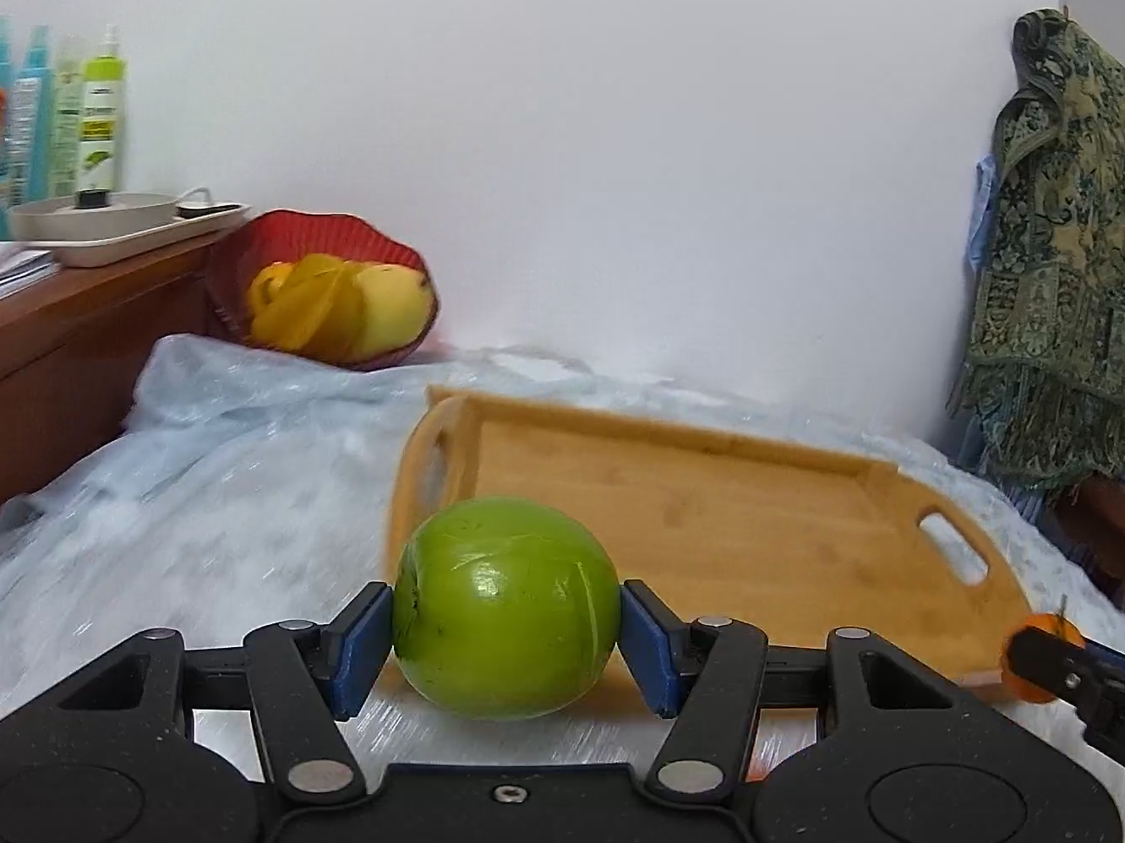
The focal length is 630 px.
| the green fruit seen at 505,619 est. width | 4.9 centimetres |
| farthest of the red bowl seen at 280,234 and the green fruit seen at 505,619 | The red bowl |
